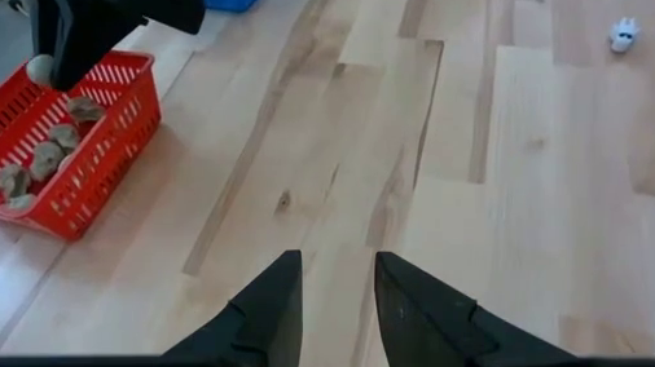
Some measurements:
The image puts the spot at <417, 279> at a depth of 9 cm.
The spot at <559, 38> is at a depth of 37 cm.
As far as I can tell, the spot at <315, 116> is 34 cm from the camera.
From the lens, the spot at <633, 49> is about 35 cm away.
